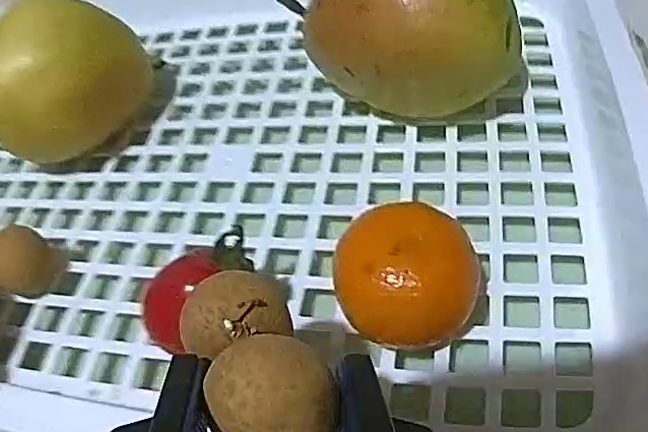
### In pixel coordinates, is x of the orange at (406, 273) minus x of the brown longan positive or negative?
Positive

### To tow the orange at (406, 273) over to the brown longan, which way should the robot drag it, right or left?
Left

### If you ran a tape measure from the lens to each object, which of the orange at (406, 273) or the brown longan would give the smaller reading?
The brown longan

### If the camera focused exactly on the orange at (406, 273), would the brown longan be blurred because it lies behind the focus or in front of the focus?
In front of the focus

